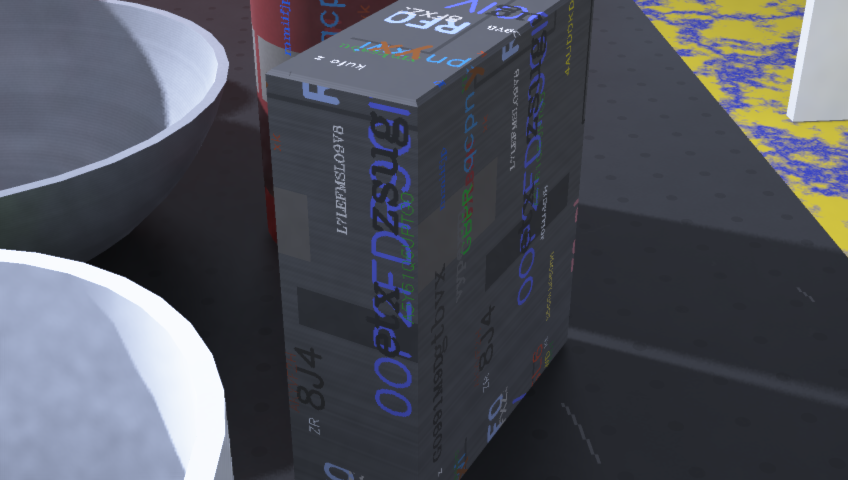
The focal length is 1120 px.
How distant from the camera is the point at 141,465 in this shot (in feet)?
0.518

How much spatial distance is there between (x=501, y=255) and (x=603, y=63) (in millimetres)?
238

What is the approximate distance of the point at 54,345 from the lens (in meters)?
0.155

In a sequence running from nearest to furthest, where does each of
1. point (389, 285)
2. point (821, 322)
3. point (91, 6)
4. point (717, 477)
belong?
point (389, 285) < point (717, 477) < point (821, 322) < point (91, 6)

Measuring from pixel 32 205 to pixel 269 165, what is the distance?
0.076 meters

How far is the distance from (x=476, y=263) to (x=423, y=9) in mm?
49

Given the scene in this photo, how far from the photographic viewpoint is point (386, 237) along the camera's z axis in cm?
18.7

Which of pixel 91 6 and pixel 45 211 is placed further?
pixel 91 6

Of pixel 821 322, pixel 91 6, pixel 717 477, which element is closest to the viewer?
pixel 717 477

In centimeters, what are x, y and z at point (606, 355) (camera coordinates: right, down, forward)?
(4.4, 2.8, 26.9)

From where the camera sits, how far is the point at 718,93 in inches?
85.00

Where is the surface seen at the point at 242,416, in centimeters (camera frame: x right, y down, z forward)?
(-4.0, 3.9, 24.9)

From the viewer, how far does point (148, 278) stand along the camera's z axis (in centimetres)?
29.9

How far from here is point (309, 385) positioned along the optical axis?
213 mm

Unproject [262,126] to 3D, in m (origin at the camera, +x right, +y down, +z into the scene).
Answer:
(-0.044, -0.031, 0.302)

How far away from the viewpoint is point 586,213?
332 millimetres

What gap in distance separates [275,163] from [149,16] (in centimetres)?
17.3

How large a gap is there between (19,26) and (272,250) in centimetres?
12.2

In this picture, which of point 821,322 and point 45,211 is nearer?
point 45,211

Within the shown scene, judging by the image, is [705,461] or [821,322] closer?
[705,461]

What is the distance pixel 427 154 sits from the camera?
17.9 centimetres

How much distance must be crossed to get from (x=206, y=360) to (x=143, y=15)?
0.784 ft

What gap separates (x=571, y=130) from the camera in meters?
0.238
